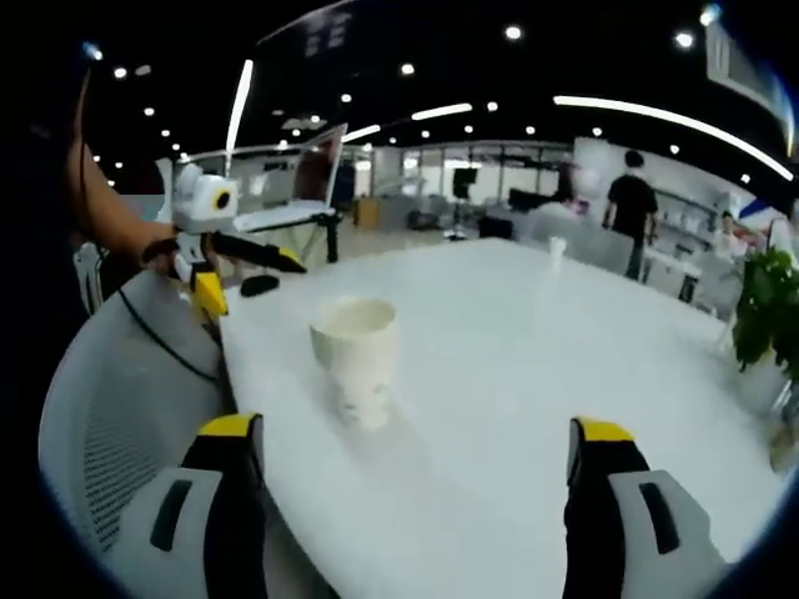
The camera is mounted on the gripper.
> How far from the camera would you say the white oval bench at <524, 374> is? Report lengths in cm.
About 31.4 cm.
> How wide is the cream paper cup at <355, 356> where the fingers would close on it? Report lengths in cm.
About 6.1 cm.
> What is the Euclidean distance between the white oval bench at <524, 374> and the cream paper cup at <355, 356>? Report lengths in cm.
About 23.4 cm.
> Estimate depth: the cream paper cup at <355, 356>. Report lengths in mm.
About 186 mm.
